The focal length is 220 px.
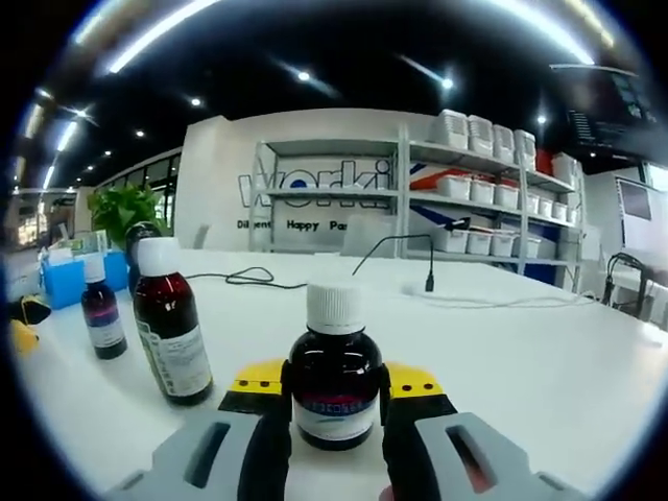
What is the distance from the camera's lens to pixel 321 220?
2610 mm

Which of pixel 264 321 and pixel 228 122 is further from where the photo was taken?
pixel 228 122

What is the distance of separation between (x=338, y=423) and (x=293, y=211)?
105.39 inches

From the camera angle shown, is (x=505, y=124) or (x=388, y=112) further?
(x=388, y=112)

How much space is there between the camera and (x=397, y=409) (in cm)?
6.3

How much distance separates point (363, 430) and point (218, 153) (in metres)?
3.450

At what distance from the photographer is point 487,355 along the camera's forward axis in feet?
0.612

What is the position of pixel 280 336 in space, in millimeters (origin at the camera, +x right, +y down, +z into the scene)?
(-72, 91, 236)

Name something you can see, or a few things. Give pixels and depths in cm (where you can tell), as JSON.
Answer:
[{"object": "cable", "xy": [429, 282]}, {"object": "taller bottle", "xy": [172, 324], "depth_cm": 9.9}]

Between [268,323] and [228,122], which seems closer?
[268,323]

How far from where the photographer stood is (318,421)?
84 mm

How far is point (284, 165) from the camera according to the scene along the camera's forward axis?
2559mm

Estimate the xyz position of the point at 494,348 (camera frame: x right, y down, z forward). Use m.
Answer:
(0.177, 0.106, 0.198)

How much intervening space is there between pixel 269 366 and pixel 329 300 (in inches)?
1.74

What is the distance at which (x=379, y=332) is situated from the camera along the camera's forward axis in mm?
259

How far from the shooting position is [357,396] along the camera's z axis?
3.27 inches

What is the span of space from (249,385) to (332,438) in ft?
0.174

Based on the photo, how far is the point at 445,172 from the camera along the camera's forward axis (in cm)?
231.6
